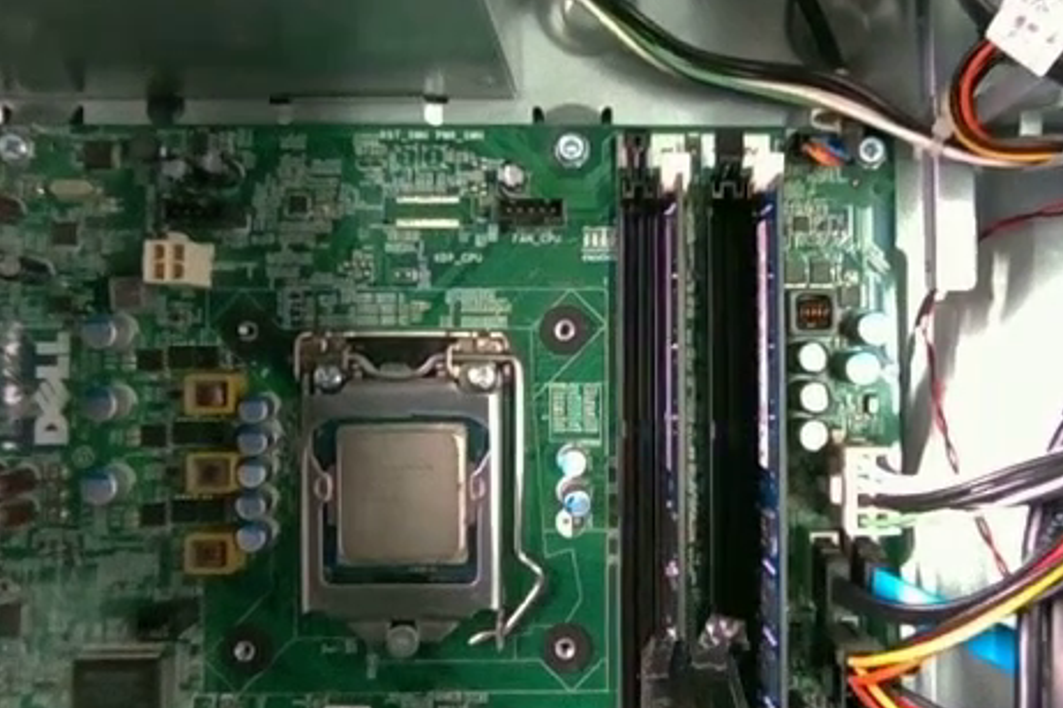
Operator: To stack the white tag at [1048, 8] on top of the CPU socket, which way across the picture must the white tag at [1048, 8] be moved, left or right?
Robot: left
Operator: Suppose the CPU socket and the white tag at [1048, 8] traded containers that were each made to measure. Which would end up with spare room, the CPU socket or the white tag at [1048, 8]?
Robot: the white tag
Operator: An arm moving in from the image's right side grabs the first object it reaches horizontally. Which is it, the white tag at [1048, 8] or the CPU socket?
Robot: the white tag
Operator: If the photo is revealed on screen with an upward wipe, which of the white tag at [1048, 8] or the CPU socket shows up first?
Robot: the CPU socket
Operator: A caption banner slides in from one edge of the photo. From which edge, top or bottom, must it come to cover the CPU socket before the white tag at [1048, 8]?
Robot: bottom
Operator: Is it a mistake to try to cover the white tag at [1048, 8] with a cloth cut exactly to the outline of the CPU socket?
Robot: no
